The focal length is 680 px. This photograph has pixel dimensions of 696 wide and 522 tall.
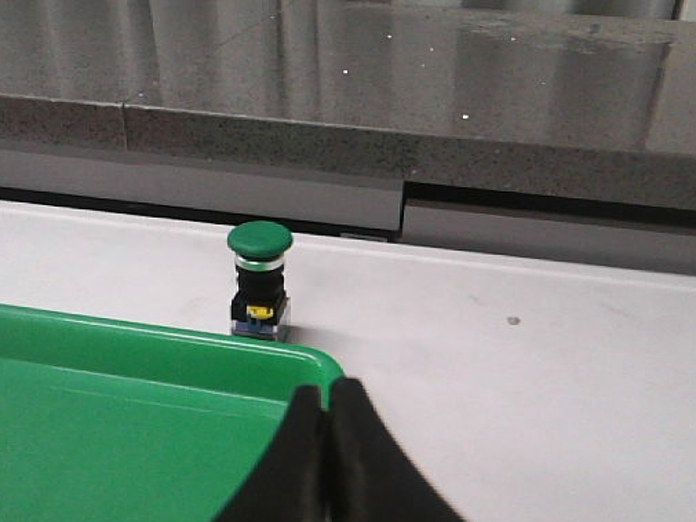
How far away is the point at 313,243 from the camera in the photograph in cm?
55.0

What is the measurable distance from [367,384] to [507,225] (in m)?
0.208

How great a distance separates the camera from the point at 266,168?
0.544 metres

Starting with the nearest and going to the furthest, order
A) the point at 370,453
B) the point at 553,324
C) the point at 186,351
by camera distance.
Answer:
the point at 370,453, the point at 186,351, the point at 553,324

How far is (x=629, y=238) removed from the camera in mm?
532

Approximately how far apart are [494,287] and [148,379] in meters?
0.255

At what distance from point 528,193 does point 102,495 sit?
36.3cm

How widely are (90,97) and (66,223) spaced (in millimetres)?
106

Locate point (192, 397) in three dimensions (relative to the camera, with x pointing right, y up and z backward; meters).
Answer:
(-0.088, -0.077, -0.381)

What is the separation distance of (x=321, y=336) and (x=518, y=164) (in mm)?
194

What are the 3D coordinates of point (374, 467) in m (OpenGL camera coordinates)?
(0.003, -0.026, -0.085)

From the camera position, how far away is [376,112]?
542 millimetres

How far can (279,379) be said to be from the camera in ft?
1.246

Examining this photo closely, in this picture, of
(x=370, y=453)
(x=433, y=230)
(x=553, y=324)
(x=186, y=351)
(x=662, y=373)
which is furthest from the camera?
(x=433, y=230)

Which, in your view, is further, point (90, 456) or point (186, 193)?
point (186, 193)

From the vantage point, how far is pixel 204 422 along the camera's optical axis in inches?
14.32

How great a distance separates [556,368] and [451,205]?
0.548ft

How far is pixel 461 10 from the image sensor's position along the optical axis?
39.02 inches

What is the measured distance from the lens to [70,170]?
569mm

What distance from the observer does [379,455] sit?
3.45 inches

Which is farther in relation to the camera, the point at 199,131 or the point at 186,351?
the point at 199,131

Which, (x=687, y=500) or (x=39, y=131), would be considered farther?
(x=39, y=131)

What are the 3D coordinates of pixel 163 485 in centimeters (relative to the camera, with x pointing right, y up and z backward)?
(-8.8, -10.7, -32.5)
